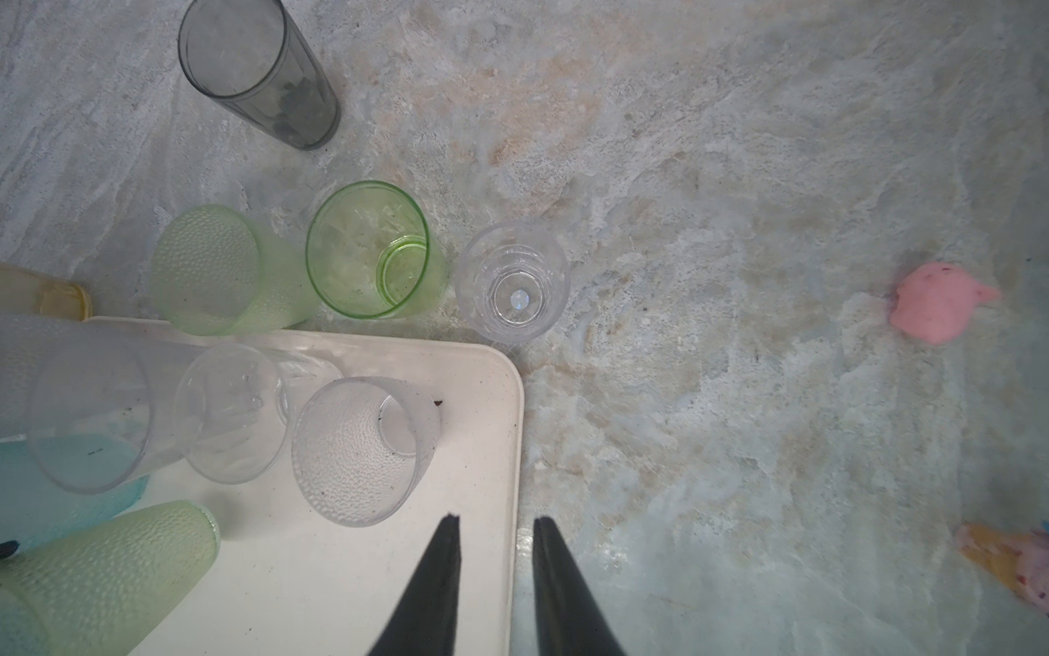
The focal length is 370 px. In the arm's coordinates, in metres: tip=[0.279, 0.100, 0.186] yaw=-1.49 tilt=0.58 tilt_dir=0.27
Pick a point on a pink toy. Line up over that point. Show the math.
Pink toy: at (930, 308)
Where the gripper would land: (523, 428)
Error right in the picture ≈ 0.247 m
Error up in the picture ≈ 0.073 m
Picture right, in the arm's axes = (cos(yaw), sin(yaw)) = (cos(-1.49), sin(-1.49)) = (0.081, -0.997)
Picture up, in the arm's axes = (-sin(yaw), cos(yaw)) = (0.997, 0.081)
Move = error right × picture right + error up × picture up = 0.247 × (0.081, -0.997) + 0.073 × (0.997, 0.081) = (0.093, -0.240) m
Goal = tip + move = (0.279, 0.100) + (0.093, -0.240) = (0.372, -0.140) m
Length of the move = √(0.093² + (-0.240)²) = 0.257 m
Lined up to begin with (within 0.02 m)? 0.257 ≥ 0.02, so no
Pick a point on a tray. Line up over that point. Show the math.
Tray: at (304, 584)
Where the gripper would land: (523, 428)
Error right in the picture ≈ -0.166 m
Error up in the picture ≈ -0.112 m
Picture right, in the arm's axes = (cos(yaw), sin(yaw)) = (cos(-1.49), sin(-1.49)) = (0.081, -0.997)
Picture up, in the arm's axes = (-sin(yaw), cos(yaw)) = (0.997, 0.081)
Move = error right × picture right + error up × picture up = -0.166 × (0.081, -0.997) + (-0.112) × (0.997, 0.081) = (-0.125, 0.156) m
Goal = tip + move = (0.279, 0.100) + (-0.125, 0.156) = (0.154, 0.256) m
Length of the move = √((-0.125)² + 0.156²) = 0.200 m
Lined up to begin with (within 0.02 m)? 0.200 ≥ 0.02, so no
